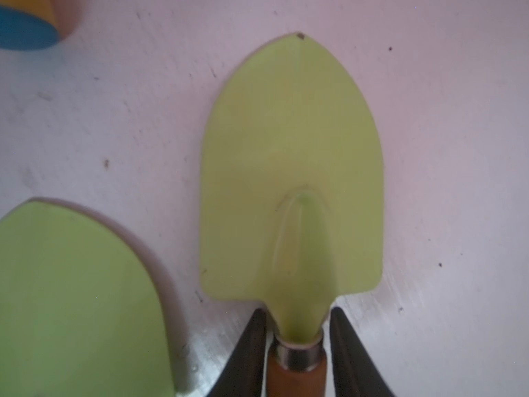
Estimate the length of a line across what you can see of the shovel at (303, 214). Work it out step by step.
Actual span ≈ 7.5 cm
Opposite edges: (200, 214), (382, 214)
Span in pixels = 382 - 200 = 182 px
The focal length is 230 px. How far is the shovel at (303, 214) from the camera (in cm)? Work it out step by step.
Depth = focal length * actual span / span in pixels = 230 * 7.5 / 182 = 9.5 cm
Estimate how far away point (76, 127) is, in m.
0.082
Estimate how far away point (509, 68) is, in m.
0.110
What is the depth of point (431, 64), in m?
0.103
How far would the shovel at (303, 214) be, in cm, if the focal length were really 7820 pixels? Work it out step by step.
Depth = focal length * actual span / span in pixels = 7820 * 7.5 / 182 = 322.3 cm
